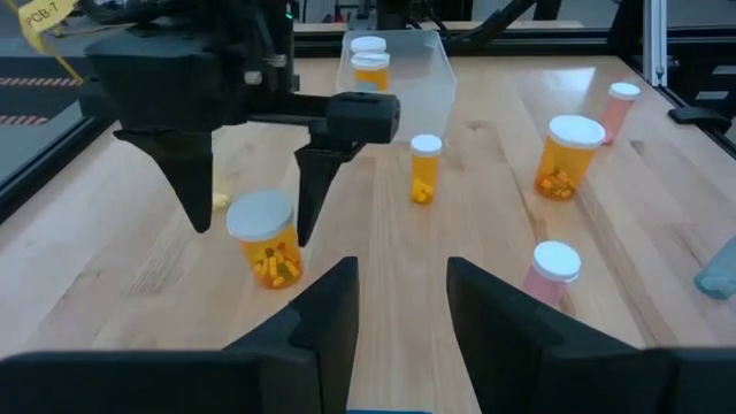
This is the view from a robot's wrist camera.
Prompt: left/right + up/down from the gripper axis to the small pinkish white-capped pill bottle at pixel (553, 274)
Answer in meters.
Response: right 0.095 metres / down 0.052 metres

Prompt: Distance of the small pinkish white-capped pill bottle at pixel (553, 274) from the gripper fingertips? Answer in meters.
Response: 0.142 metres

